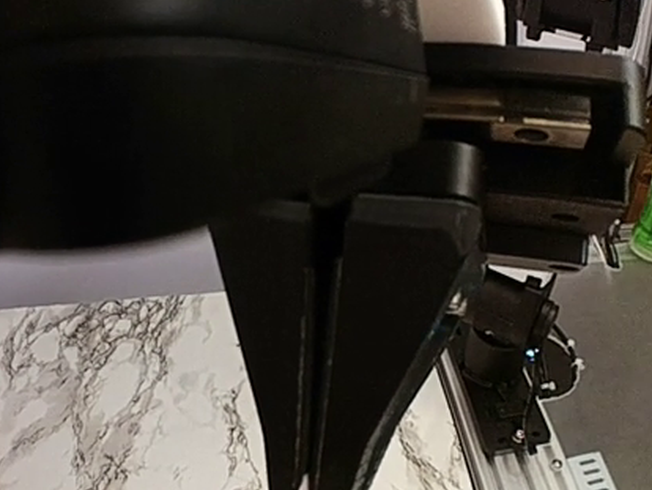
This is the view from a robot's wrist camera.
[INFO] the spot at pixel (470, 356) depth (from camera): 49.2 cm
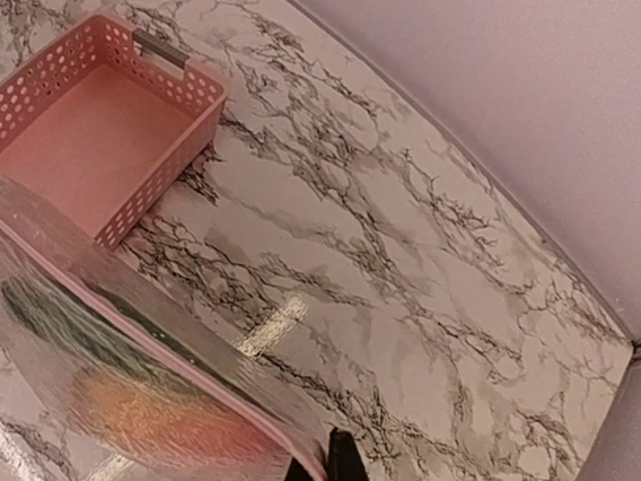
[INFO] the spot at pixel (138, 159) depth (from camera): 46.9 cm
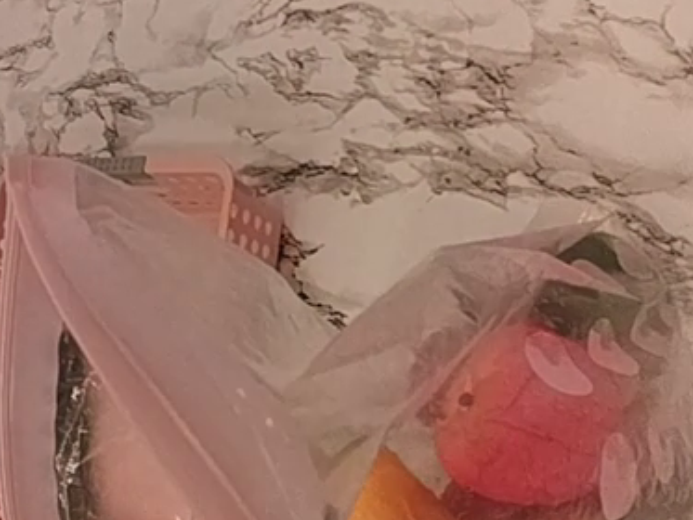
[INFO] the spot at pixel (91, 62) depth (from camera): 52.3 cm
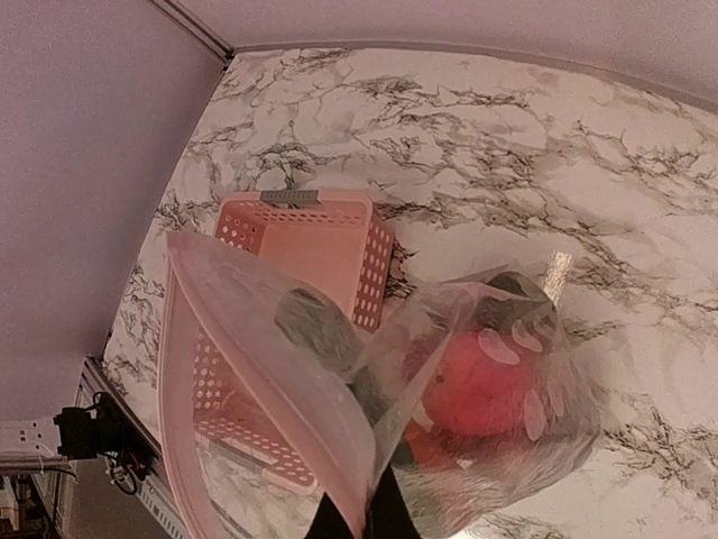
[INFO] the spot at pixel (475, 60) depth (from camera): 43.6 cm
